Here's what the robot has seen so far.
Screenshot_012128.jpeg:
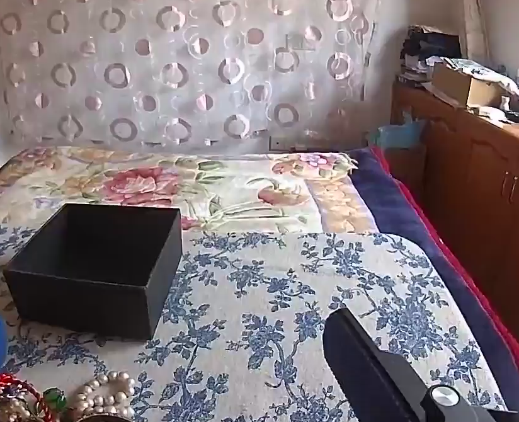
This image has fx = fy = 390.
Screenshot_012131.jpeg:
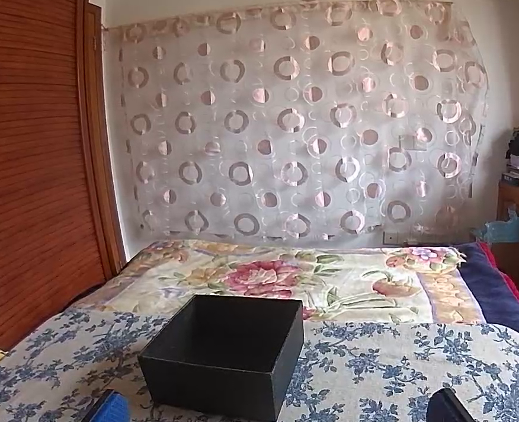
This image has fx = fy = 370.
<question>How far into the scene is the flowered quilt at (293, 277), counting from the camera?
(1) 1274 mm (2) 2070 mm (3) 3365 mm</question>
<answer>1</answer>
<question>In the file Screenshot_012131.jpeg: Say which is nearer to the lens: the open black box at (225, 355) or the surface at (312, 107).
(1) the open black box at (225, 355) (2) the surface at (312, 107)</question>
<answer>1</answer>
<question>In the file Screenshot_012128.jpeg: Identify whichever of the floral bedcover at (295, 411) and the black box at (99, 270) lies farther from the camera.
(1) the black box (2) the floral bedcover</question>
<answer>1</answer>
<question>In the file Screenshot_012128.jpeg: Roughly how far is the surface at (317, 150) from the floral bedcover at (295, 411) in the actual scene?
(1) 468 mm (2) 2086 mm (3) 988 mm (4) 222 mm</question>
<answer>2</answer>
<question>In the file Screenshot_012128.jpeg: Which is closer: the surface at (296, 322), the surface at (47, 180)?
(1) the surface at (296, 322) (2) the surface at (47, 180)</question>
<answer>1</answer>
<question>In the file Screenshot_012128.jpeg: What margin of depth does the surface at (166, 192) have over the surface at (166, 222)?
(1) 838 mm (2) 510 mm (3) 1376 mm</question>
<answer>1</answer>
